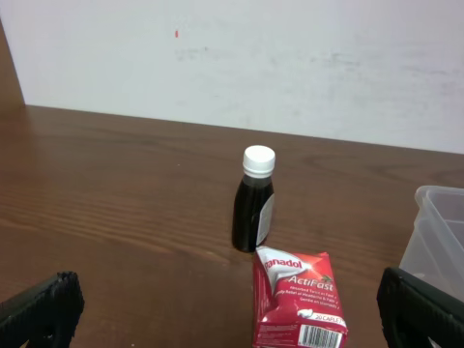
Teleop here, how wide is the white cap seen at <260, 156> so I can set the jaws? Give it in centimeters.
2.8
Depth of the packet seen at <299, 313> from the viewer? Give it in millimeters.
237
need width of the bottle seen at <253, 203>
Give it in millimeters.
37
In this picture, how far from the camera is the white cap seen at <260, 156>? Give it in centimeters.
29.4
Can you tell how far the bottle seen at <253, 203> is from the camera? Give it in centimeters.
31.1
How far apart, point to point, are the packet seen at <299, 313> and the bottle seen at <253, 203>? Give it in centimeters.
11.0
